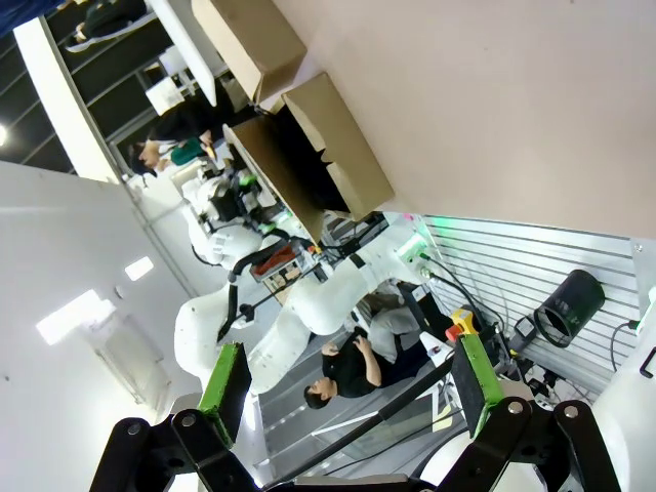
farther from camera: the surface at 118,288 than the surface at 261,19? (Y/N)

Y

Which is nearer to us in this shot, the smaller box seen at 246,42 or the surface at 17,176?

the smaller box seen at 246,42

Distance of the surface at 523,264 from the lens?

648 mm

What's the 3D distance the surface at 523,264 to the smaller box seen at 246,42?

634 mm

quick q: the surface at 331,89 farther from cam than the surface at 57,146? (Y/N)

N

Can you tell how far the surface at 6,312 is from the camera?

1663 mm

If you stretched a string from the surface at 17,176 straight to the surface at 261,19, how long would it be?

3371 mm

